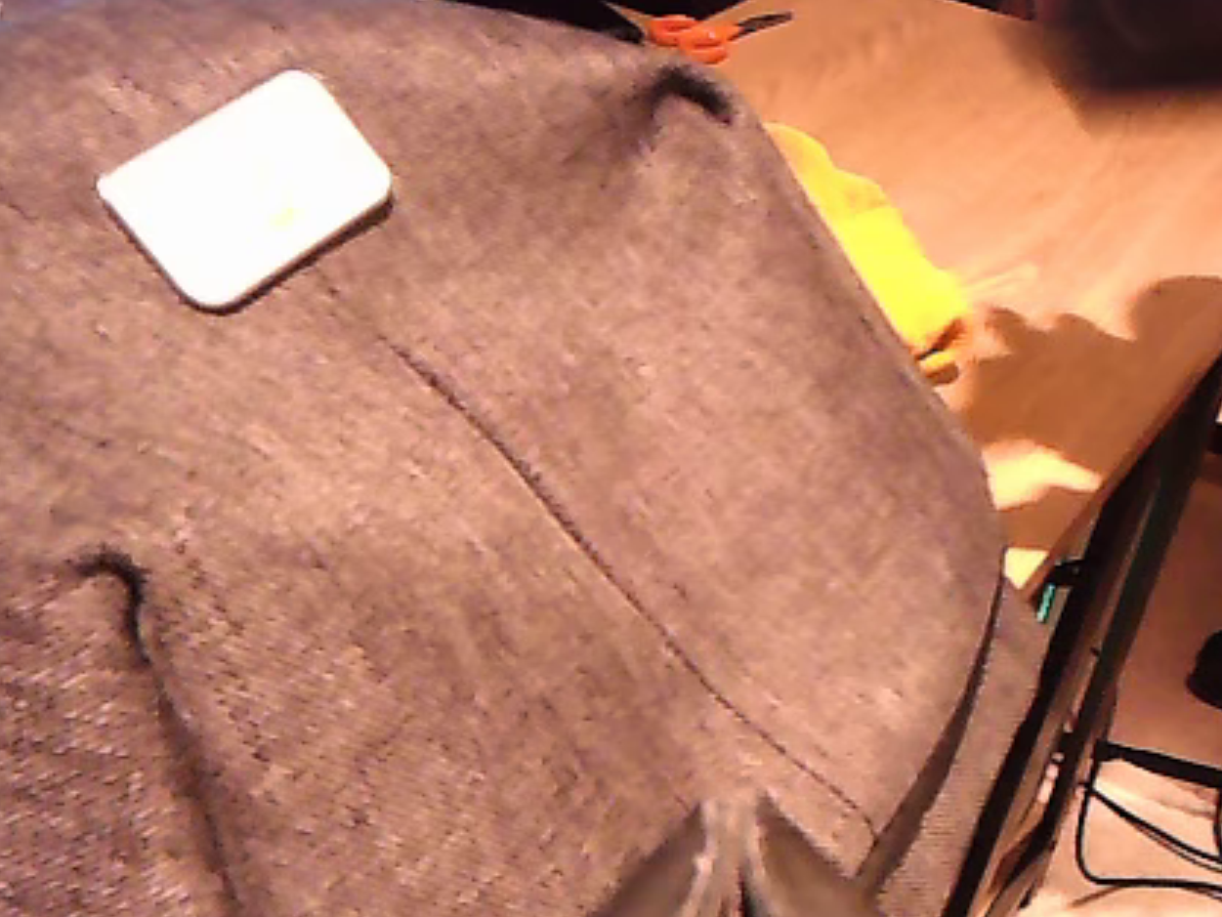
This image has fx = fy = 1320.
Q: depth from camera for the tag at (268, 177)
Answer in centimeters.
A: 22.6
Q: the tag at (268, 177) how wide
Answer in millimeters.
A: 30
